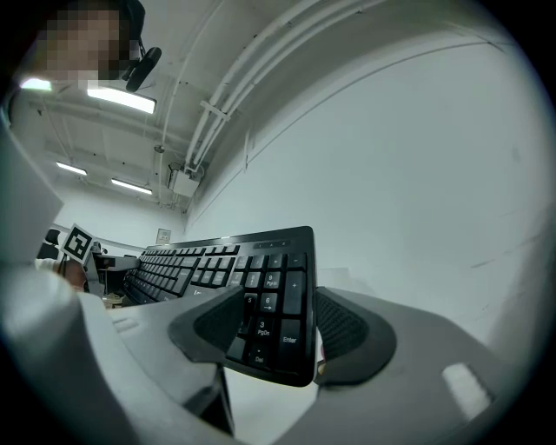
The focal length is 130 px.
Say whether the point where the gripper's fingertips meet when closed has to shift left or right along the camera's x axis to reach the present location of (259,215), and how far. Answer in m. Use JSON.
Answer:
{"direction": "left", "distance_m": 0.121}

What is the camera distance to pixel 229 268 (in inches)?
5.00

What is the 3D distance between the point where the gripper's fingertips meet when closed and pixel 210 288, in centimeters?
6.6

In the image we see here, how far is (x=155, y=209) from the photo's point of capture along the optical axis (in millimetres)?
3757

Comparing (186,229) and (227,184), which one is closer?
(227,184)

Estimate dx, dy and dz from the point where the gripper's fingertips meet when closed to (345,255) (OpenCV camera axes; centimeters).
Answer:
(26.7, 8.1, 35.3)

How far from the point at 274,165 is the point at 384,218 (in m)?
0.79

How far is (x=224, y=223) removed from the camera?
1.39 metres

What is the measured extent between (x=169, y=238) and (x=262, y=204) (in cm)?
487.2

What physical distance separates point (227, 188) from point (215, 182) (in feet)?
2.57

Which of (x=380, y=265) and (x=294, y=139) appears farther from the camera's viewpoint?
(x=294, y=139)

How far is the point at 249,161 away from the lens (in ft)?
4.19

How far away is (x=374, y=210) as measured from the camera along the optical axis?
0.41 meters

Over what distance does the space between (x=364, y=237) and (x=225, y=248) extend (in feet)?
1.54

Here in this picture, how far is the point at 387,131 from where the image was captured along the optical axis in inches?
15.79

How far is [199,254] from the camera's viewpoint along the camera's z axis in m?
0.15

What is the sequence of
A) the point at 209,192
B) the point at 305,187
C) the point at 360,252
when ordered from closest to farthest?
the point at 360,252 → the point at 305,187 → the point at 209,192

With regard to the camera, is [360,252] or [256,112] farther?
[256,112]

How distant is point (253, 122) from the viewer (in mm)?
1604

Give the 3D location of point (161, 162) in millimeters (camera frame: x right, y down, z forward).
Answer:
(-2362, -1198, 2023)

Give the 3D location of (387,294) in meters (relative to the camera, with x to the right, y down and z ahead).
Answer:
(0.357, 0.239, 0.319)

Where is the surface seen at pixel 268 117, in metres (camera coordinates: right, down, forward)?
(-0.109, -1.236, 1.336)

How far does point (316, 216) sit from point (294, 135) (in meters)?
0.65

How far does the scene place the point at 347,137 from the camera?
0.54m

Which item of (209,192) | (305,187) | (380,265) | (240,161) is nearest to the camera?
(380,265)

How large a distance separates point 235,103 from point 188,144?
1851 millimetres

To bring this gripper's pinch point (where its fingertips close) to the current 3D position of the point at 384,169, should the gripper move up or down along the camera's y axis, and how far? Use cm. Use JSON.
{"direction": "up", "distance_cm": 25.0}
